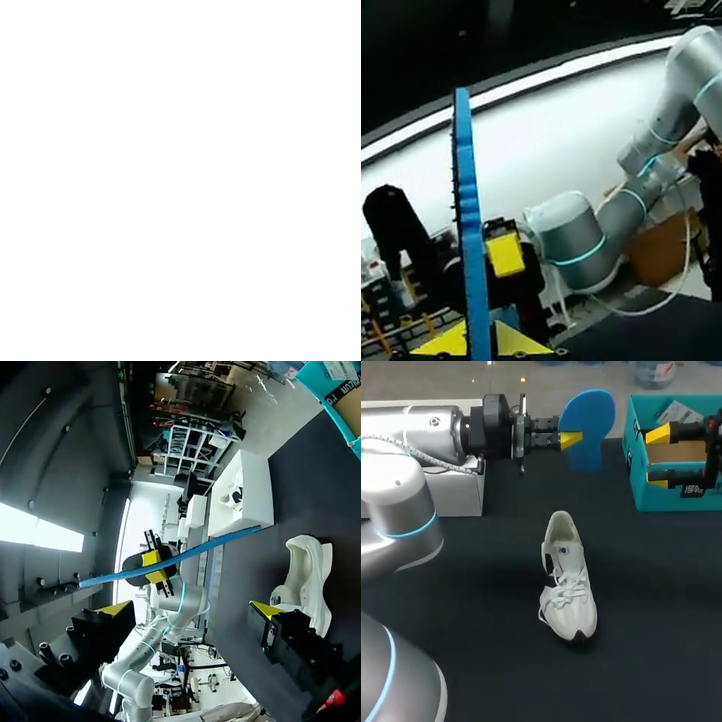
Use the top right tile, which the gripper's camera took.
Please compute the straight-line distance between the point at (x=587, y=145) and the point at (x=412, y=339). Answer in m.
3.02 m
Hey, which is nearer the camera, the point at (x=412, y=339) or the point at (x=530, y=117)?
the point at (x=412, y=339)
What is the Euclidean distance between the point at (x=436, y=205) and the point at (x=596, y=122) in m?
2.14 m
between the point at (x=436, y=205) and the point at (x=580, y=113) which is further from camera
the point at (x=580, y=113)
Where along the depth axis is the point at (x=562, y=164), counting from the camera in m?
3.42 m
